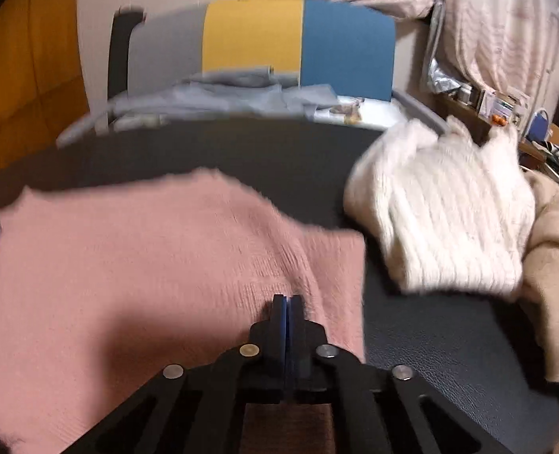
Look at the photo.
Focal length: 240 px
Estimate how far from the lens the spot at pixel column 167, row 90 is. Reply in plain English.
The depth of the spot at pixel column 167, row 90 is 27 inches.
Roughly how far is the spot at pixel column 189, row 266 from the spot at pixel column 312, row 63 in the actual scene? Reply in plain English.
A string stretched from the spot at pixel column 189, row 266 to the spot at pixel column 312, row 63 would measure 35 inches.
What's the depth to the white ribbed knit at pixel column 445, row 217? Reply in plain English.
As far as I can tell, the white ribbed knit at pixel column 445, row 217 is 7 inches from the camera.
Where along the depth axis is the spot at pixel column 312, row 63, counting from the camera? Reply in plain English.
The depth at the spot at pixel column 312, row 63 is 30 inches.
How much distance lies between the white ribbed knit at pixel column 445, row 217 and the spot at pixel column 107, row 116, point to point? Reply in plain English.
Taking depth into account, the white ribbed knit at pixel column 445, row 217 and the spot at pixel column 107, row 116 are 42 inches apart.
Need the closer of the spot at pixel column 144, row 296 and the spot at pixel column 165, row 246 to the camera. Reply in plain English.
When the spot at pixel column 144, row 296 and the spot at pixel column 165, row 246 are compared by distance to the camera, the closer is the spot at pixel column 144, row 296.
